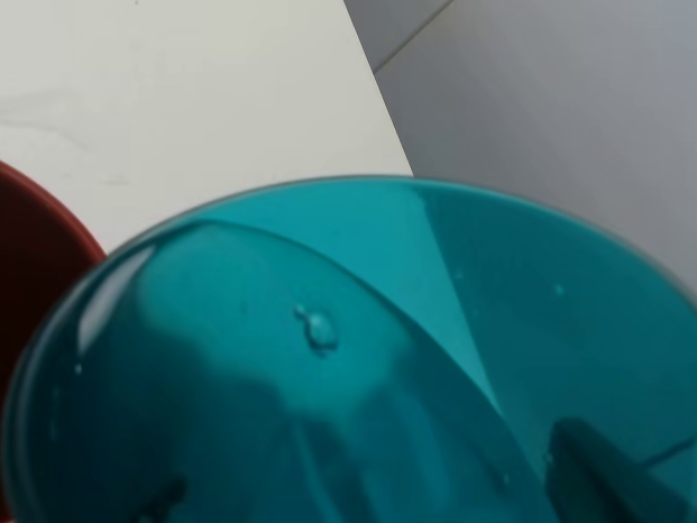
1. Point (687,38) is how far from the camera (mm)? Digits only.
407
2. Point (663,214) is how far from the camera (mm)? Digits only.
429
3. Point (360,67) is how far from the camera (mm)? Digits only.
408
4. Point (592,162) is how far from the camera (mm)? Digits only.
454
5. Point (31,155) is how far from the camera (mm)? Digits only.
237
